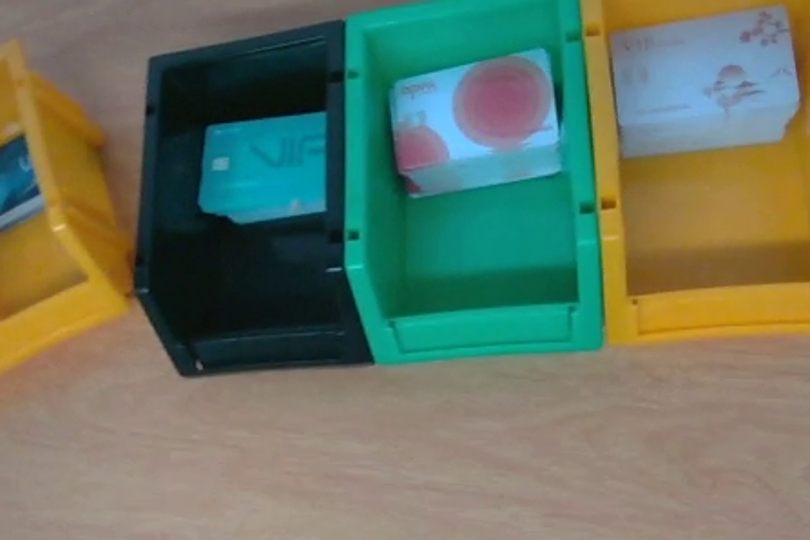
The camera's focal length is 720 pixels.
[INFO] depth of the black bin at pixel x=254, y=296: 0.447 m
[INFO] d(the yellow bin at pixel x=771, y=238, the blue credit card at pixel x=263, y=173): 0.286 m
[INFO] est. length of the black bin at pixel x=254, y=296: 0.181 m
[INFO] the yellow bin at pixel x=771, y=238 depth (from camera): 0.373 m
